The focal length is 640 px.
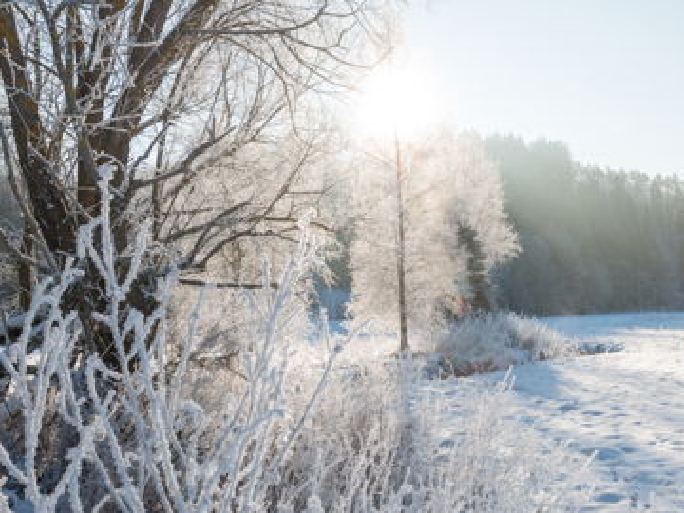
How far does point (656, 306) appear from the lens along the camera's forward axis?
211ft

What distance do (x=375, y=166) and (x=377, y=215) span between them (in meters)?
1.57

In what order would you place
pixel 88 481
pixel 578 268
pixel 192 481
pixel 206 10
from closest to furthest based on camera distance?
pixel 192 481, pixel 88 481, pixel 206 10, pixel 578 268

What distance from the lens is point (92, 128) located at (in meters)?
3.03

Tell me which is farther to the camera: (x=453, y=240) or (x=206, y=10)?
(x=453, y=240)

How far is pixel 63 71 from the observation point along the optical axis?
9.22ft

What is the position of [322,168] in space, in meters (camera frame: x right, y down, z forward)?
(-0.13, -0.69, 5.07)

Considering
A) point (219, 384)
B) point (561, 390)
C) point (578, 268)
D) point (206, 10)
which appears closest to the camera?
point (206, 10)

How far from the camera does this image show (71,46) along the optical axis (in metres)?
3.25

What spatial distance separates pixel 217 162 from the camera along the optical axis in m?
3.84

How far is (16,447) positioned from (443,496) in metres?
2.49

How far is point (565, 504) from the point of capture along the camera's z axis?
10.5 feet

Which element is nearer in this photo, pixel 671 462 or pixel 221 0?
pixel 221 0

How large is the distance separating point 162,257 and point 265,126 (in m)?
1.00

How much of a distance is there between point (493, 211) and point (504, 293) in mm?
29771

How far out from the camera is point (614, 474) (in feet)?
15.0

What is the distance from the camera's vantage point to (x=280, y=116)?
4.35 meters

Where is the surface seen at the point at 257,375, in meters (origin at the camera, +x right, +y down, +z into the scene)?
(-0.14, 0.21, 1.17)

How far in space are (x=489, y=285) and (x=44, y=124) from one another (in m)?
22.6

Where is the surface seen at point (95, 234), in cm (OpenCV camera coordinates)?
(-140, -13, 400)

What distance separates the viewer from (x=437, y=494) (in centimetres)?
241

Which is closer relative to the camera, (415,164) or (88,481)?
(88,481)

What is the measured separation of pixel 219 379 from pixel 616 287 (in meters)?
68.2
